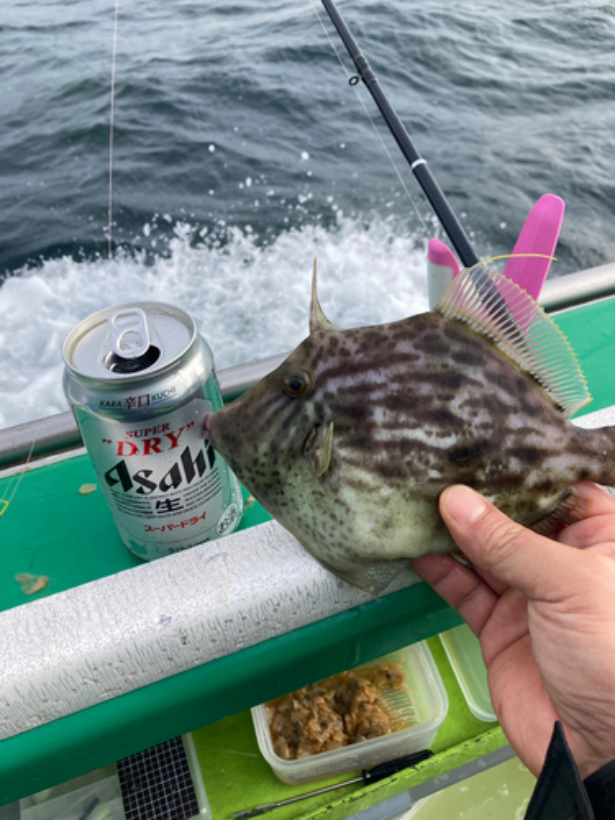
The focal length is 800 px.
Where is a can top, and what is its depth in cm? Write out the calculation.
Position in the image: (128, 340)
Endpoints: (63, 355), (195, 327)
Size in the image = √((195 - 63)² + (355 - 327)²) = 135 px
True size ≈ 5.7 cm
Depth = focal length · true size / size in the image = 800 · 5.7 / 135 = 33.8 cm
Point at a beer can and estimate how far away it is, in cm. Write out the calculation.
Position in the image: (151, 427)
Endpoints: (118, 305), (184, 548)
Size in the image = √((184 - 118)² + (548 - 305)²) = 252 px
True size ≈ 10.6 cm
Depth = focal length · true size / size in the image = 800 · 10.6 / 252 = 33.7 cm
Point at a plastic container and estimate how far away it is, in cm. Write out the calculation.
Position in the image: (376, 748)
Endpoints: (276, 774), (443, 687)
Size in the image = √((443 - 276)² + (774 - 687)²) = 188 px
True size ≈ 10.5 cm
Depth = focal length · true size / size in the image = 800 · 10.5 / 188 = 44.7 cm
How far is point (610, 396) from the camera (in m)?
0.483
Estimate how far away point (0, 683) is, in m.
0.316
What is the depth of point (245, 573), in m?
0.353
